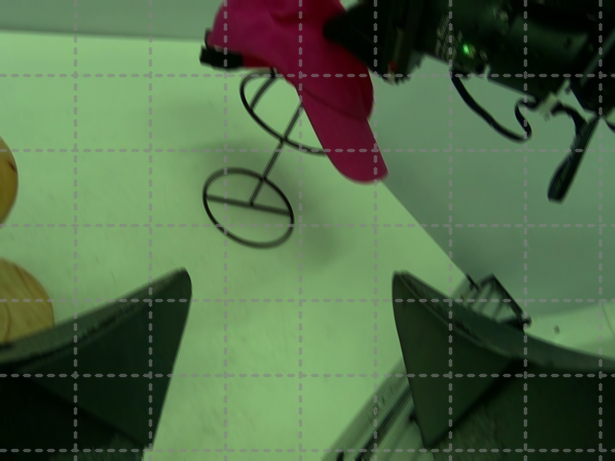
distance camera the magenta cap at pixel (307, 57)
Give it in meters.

around 0.356 m

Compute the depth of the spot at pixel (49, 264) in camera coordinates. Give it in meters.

around 0.378 m

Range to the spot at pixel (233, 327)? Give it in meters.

around 0.438 m

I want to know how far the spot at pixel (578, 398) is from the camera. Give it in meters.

around 0.048 m

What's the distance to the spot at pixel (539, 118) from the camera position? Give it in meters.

around 0.640 m

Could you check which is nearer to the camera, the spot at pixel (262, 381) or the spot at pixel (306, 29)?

the spot at pixel (306, 29)

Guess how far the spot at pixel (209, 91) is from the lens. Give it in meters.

around 0.679 m

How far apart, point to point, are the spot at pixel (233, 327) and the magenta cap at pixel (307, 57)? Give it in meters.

around 0.301 m

